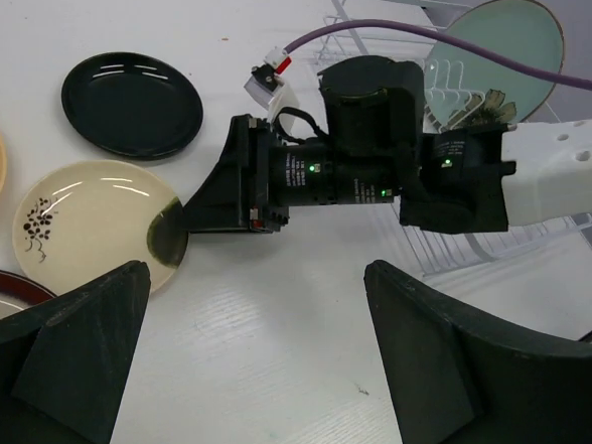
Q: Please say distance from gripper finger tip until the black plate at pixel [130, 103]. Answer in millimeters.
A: 365
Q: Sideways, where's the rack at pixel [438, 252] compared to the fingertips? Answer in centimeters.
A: right by 22.6
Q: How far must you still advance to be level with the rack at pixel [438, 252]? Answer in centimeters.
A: 21.4
